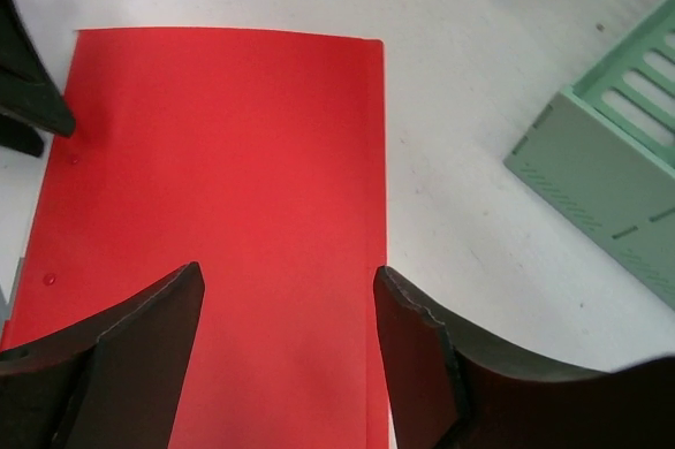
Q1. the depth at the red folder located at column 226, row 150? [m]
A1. roughly 0.325 metres

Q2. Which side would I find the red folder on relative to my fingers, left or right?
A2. left

